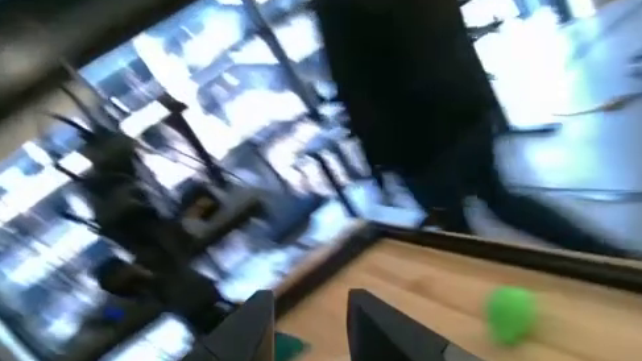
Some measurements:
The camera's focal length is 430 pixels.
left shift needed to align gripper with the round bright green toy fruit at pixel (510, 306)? no
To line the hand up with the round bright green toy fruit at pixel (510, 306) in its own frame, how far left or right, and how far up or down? right: 0.231 metres and down: 0.167 metres
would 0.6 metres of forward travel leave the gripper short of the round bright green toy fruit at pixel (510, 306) no
